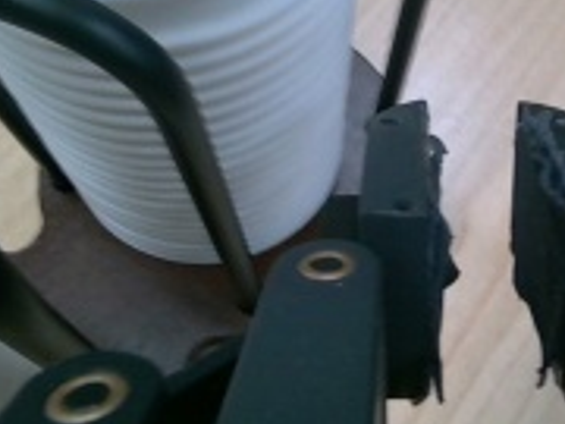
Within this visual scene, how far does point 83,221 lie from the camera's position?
19.9 centimetres

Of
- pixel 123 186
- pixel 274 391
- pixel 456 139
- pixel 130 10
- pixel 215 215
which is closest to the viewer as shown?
pixel 274 391

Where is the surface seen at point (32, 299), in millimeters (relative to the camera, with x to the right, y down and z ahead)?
(-28, 10, 86)

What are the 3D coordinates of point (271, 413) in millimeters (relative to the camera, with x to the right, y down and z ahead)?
(0, 15, 52)

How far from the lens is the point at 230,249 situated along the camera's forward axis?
14.2 cm

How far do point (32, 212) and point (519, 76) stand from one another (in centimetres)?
16.2

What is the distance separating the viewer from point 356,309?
6.1 cm

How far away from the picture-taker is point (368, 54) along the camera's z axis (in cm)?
23.3

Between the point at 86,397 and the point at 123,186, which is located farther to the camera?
the point at 123,186

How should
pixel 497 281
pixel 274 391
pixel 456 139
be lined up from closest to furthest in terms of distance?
pixel 274 391
pixel 497 281
pixel 456 139

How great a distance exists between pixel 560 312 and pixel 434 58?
0.172 m

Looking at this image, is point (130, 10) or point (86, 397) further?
point (130, 10)

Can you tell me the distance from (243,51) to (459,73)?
0.136 metres

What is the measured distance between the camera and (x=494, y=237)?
0.668ft

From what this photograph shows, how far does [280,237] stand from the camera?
0.624ft

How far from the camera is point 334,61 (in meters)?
0.145

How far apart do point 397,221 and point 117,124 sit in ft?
0.241

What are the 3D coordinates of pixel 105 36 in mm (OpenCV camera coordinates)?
(-21, -21, 84)

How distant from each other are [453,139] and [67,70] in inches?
5.42

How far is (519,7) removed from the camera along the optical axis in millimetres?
241

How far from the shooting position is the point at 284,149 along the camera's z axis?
15.3 centimetres

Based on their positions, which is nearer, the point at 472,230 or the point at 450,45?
the point at 472,230
